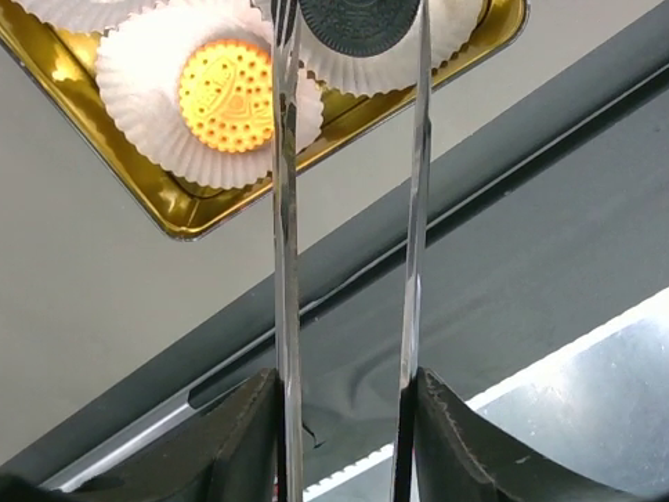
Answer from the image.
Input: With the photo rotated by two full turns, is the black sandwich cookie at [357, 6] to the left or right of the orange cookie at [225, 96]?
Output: Right
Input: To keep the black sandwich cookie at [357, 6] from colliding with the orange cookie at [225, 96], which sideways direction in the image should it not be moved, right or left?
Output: Left
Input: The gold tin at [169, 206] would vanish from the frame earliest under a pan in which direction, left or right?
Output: Right
